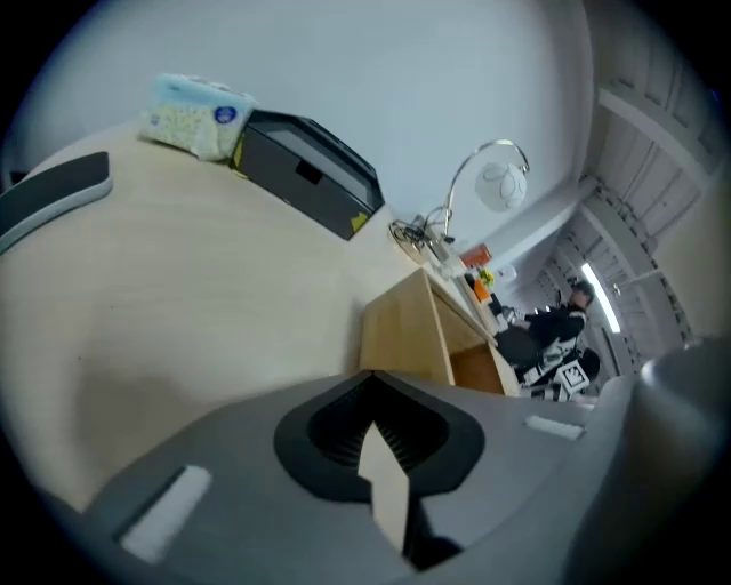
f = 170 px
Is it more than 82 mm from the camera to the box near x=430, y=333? yes
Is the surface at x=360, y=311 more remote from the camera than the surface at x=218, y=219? yes
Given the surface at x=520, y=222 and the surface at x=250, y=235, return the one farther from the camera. That's the surface at x=520, y=222.
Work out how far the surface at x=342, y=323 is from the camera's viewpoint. Its depth is about 164 mm.
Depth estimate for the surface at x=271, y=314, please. Depth: 120 mm.
